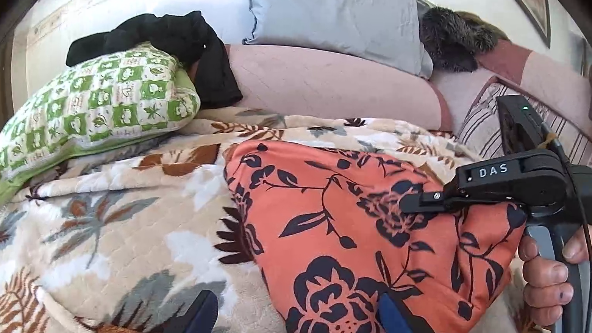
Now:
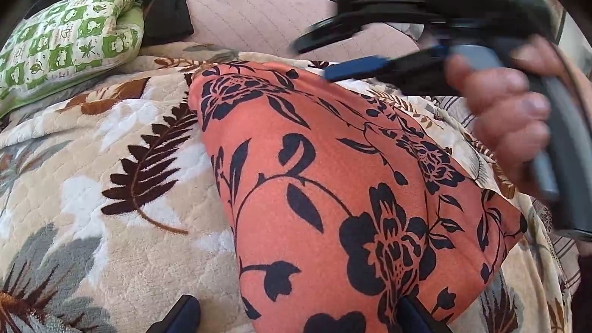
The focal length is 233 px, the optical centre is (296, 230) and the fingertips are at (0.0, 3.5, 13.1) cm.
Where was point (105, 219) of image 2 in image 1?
[225, 268]
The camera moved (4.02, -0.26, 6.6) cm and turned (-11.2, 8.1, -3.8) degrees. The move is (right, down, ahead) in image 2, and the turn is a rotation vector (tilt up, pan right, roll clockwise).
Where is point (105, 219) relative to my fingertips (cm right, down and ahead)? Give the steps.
Match in image 1: (225, 268)
Lens distortion: too large to triangulate
Depth by eye ~ 11.7 cm
Right of the camera ~ -12.9 cm
Down from the camera ~ -0.7 cm
From the fingertips = (right, down, depth) - fingertips = (-12.9, -0.7, 11.7) - (0.0, 3.5, 13.1) = (-12.9, -4.2, -1.4) cm
Between the fingers? no
